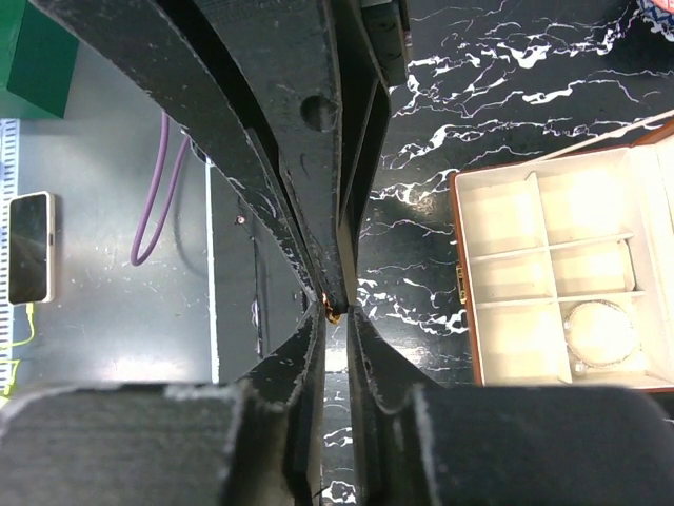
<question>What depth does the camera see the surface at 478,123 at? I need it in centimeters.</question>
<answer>48.5</answer>
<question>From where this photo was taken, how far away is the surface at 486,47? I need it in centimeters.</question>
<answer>49.4</answer>
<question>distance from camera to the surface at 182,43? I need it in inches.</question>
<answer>3.1</answer>
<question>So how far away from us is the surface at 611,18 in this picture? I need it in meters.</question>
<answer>0.463</answer>
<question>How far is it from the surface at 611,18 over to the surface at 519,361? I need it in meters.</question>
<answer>0.400</answer>
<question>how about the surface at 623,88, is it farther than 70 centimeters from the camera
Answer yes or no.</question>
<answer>no</answer>
